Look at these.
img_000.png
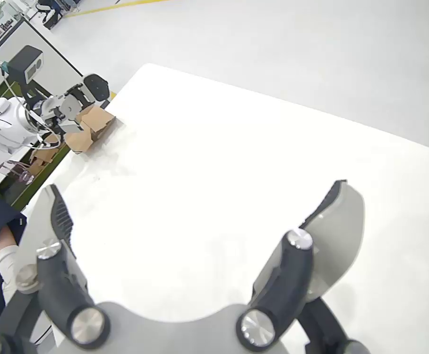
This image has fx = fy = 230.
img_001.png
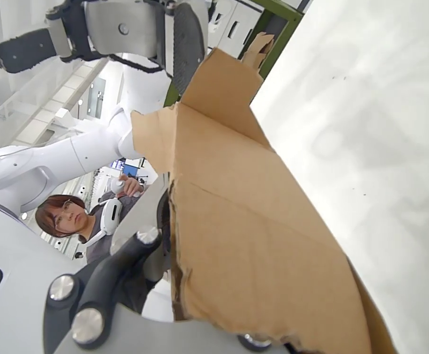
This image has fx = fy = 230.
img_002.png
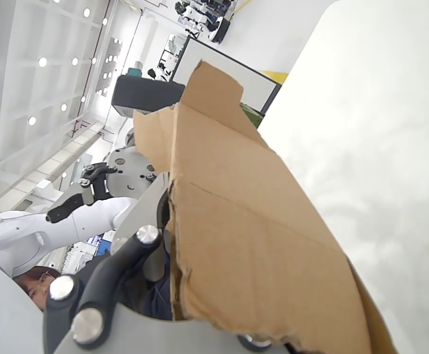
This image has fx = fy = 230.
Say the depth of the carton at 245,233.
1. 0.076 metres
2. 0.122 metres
1
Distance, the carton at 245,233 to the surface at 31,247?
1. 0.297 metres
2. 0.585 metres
2
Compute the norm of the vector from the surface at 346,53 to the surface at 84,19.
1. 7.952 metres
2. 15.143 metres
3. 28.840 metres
1
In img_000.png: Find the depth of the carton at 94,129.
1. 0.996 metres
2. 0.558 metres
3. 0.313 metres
2
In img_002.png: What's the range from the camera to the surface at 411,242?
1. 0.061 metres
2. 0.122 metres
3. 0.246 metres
3
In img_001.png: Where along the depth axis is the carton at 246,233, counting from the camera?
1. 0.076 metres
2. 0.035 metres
1
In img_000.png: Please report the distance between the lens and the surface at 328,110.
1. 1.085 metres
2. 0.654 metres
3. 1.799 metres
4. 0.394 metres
1
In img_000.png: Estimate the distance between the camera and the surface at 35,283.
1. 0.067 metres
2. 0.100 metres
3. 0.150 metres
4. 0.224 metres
1
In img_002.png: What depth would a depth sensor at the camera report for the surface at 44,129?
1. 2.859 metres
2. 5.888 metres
2
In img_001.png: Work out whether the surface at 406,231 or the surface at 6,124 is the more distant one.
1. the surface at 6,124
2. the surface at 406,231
1
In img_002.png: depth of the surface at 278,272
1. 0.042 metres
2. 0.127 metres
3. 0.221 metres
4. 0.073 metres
4
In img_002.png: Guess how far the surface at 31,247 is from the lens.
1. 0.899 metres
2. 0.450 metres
2
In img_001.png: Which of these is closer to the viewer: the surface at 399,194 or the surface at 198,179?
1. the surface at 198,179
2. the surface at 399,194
1
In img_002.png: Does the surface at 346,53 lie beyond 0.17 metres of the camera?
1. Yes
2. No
1
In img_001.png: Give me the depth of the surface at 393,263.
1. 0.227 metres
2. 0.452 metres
1
